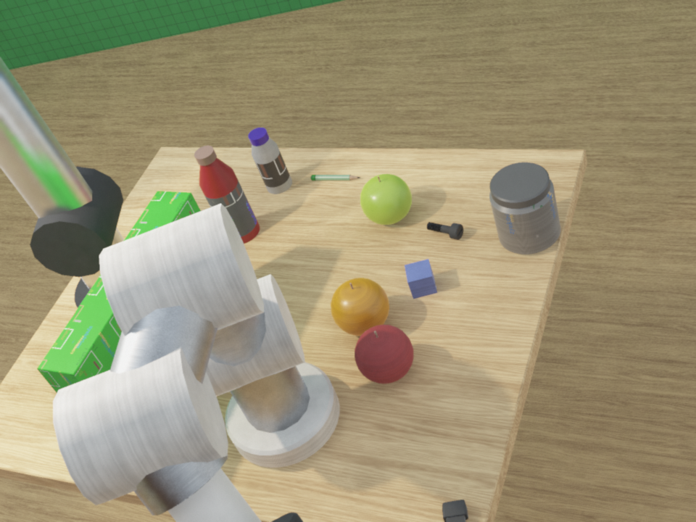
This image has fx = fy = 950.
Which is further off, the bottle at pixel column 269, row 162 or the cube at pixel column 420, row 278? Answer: The bottle
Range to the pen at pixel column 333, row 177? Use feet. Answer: 5.0 feet
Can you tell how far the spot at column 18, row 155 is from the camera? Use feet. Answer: 4.0 feet
